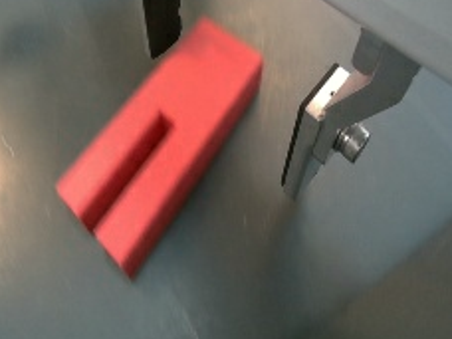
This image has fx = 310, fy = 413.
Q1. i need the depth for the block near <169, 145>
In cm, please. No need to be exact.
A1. 14 centimetres

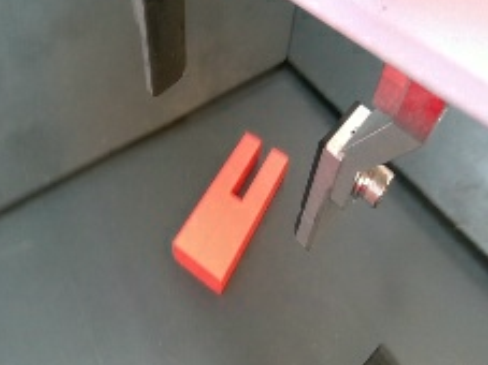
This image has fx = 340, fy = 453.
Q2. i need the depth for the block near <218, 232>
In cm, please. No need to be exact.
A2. 23 centimetres

